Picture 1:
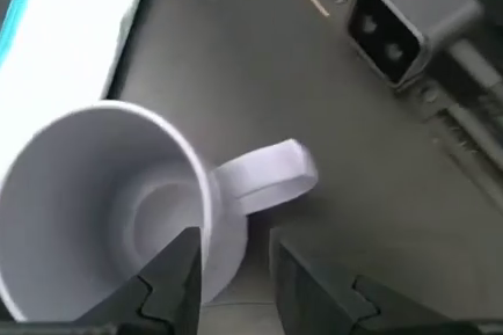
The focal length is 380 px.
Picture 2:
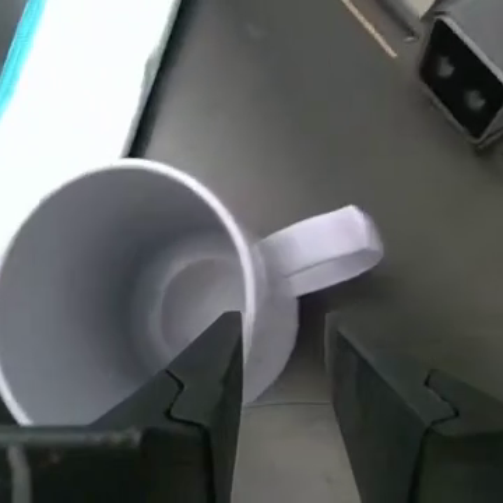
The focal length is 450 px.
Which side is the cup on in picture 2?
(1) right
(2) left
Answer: 2
